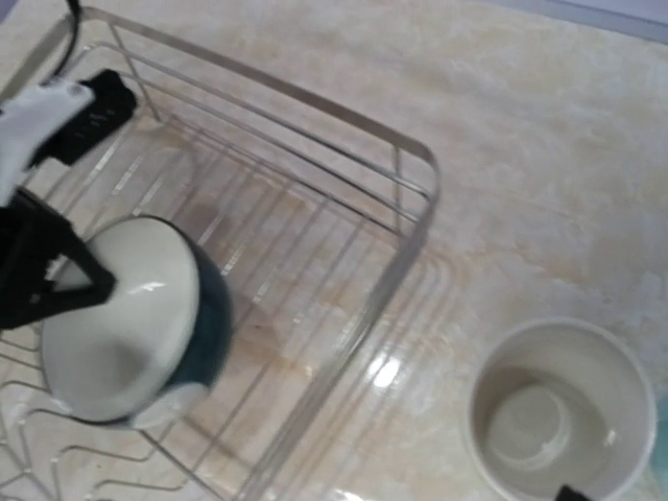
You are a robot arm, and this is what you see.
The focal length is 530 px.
Weighing the surface at (154, 311) against the surface at (370, 249) for camera distance, the nearer is the surface at (154, 311).
The surface at (317, 474) sits 308 mm from the camera.
The estimated distance from the surface at (87, 228) to the surface at (640, 484) is 432 mm.
Along the camera's viewing axis, the surface at (391, 335) is 330 mm out.
From where the picture was taken, the surface at (87, 228) is about 412 mm away.
The segment joining the surface at (490, 362) and the surface at (154, 311) has a length of 190 mm.
Of the surface at (490, 362) and the surface at (640, 484), the more remote from the camera is the surface at (640, 484).
The Euclidean distance from the surface at (391, 335) to the surface at (317, 474) measures 97 mm.
